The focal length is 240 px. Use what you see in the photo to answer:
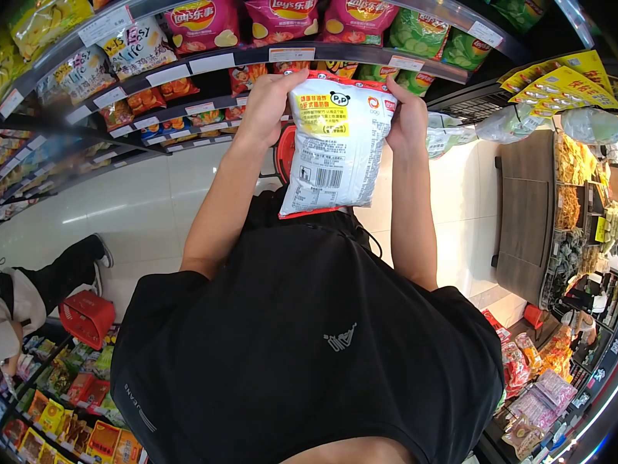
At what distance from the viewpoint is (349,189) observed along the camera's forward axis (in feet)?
1.09

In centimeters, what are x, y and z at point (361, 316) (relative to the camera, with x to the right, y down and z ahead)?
(5.0, 7.9, 21.0)

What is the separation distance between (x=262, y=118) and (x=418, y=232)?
291 mm

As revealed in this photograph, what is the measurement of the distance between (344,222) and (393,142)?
218 millimetres

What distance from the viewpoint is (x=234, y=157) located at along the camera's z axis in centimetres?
27.9

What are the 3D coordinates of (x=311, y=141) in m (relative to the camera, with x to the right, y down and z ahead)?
(0.004, -0.116, 0.292)

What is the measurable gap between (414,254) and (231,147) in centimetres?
32.5

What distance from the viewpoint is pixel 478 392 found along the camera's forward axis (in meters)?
0.14

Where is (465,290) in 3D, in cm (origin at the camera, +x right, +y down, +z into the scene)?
(146.5, 53.6, 181.7)

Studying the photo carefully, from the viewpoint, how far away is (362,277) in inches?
10.74

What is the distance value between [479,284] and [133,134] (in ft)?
8.99

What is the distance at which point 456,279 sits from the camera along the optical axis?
1.83 meters

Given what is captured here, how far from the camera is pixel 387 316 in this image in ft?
0.70

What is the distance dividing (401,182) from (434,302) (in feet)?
0.62

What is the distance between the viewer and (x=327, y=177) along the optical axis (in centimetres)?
31.3

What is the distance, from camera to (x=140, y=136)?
2.597 feet

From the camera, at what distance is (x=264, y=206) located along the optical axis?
1.749 ft
